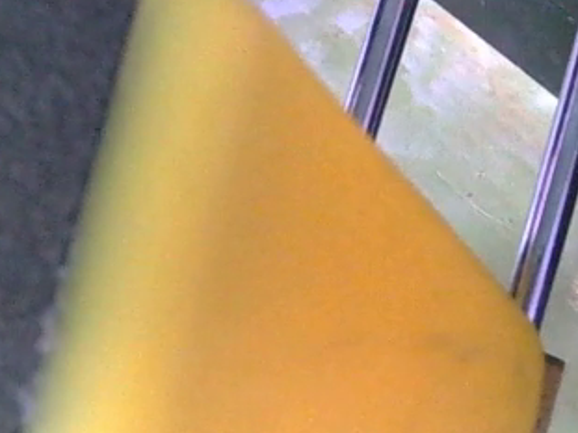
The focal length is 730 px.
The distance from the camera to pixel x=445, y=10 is 145 millimetres.
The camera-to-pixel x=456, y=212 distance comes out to 126 millimetres.
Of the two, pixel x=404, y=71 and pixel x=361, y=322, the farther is pixel x=404, y=71.
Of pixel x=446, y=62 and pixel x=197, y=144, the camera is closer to pixel x=197, y=144.
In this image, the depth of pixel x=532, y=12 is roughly 124 millimetres.
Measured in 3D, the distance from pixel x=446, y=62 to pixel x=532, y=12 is 20 millimetres.
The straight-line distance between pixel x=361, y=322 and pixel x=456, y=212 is 93 millimetres.
